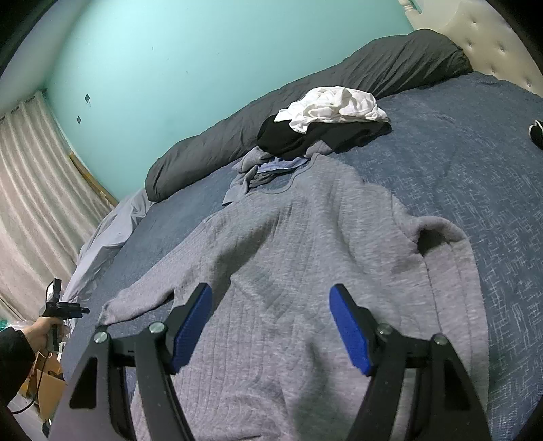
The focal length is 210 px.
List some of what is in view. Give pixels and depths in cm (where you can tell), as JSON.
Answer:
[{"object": "dark grey rolled duvet", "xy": [305, 81], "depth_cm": 72.3}, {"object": "white garment", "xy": [333, 105], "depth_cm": 46.3}, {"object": "grey knit sweater", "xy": [305, 254], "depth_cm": 27.9}, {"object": "blue bedspread", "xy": [475, 153]}]

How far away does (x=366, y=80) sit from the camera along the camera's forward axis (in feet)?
1.79

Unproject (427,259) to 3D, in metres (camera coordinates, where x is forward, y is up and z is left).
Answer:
(0.170, -0.028, -0.162)

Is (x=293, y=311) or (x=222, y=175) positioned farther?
(x=222, y=175)

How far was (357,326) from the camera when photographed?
0.256ft

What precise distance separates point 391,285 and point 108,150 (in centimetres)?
206.2

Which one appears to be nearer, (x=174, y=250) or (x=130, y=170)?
(x=174, y=250)

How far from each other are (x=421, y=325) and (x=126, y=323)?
1.976 ft

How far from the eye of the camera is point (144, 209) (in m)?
1.25

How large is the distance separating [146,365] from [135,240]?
42.53 inches

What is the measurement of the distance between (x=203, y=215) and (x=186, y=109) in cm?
91.4

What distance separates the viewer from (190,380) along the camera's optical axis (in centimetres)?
21.8

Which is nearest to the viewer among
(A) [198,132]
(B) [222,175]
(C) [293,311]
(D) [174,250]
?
(C) [293,311]

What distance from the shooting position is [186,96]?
1.01 metres

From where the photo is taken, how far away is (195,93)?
0.99 m

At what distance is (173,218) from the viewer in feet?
2.52

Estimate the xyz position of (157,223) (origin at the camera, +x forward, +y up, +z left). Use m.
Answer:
(0.867, 0.042, 0.521)

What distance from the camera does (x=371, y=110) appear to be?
1.521ft
